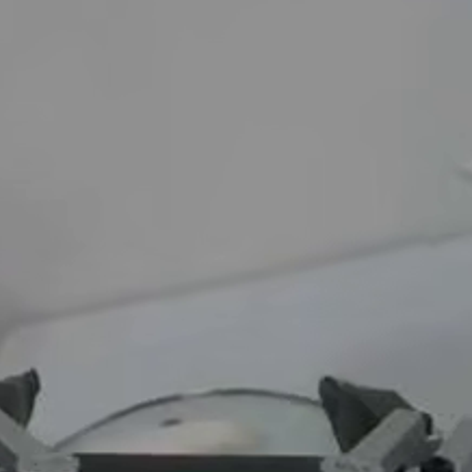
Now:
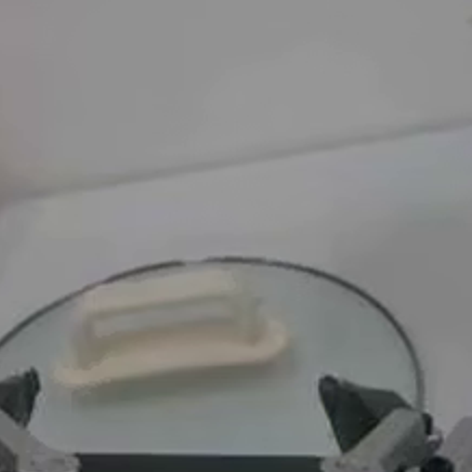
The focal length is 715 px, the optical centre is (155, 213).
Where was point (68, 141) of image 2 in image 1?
[69, 265]
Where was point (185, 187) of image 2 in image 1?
[188, 308]
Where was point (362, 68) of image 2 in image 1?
[357, 183]
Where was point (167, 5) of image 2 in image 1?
[162, 131]
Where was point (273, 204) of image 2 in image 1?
[277, 326]
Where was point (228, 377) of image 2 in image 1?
out of view
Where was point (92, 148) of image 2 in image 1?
[93, 271]
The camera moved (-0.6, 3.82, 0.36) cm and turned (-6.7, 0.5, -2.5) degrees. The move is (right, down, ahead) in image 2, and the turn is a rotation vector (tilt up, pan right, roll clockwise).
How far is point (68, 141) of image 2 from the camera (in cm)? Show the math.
Same point in image 1: (69, 265)
Lens distortion: small
Without the rotation = (69, 265) rotated by (6.7, -0.5, 2.5) degrees = (62, 177)
Parallax in y = 177 - 141 = 36 px
Pixels from centre = 177 - 213 = -36 px
Depth = (focal length × move down - pixels from centre × move ahead) / parallax = (715 × 3.82 - (-36) × 0.36) / 36 = (2731.3 - (-12.96)) / 36 = 2744.26 / 36 = 76.2 cm
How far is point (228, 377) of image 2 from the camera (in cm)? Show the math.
Same point in image 1: out of view, so can't triangulate
Estimated depth ≈ 42.4 cm
